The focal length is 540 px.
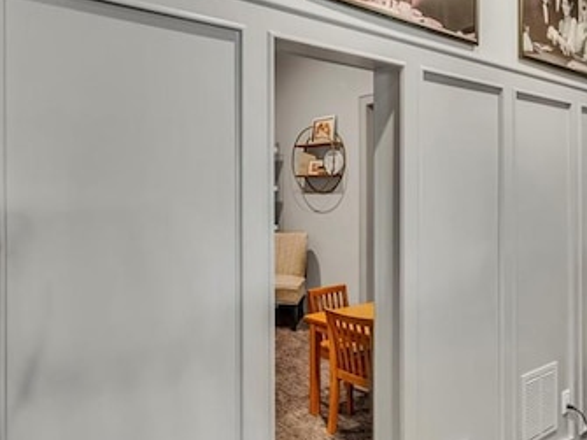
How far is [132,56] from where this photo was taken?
1.44m

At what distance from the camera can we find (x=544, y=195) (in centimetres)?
279

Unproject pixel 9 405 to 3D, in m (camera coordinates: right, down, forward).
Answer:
(-0.66, 0.43, 1.31)

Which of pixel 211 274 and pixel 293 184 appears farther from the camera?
pixel 293 184

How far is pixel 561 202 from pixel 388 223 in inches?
51.1

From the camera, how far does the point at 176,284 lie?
5.07 ft

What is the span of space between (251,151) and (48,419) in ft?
2.94

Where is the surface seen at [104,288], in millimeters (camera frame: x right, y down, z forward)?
(-490, 174, 1425)

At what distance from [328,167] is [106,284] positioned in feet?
11.6

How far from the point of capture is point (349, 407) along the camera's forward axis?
3281 mm

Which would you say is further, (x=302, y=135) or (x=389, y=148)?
(x=302, y=135)

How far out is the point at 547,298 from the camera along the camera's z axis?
9.30 feet

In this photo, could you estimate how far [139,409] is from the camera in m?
1.50

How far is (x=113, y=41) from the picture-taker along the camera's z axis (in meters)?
1.40

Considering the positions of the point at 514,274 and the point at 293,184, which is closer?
the point at 514,274

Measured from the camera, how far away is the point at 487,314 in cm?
249

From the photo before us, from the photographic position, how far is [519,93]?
2.61m

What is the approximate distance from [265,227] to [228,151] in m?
0.26

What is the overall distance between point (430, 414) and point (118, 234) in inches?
59.6

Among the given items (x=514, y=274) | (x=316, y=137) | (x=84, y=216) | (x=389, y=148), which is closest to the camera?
(x=84, y=216)

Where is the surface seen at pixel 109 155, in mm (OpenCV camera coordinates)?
(-477, -171, 1409)

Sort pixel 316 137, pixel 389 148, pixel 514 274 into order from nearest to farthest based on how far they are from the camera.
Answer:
pixel 389 148 → pixel 514 274 → pixel 316 137

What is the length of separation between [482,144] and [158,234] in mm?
1600
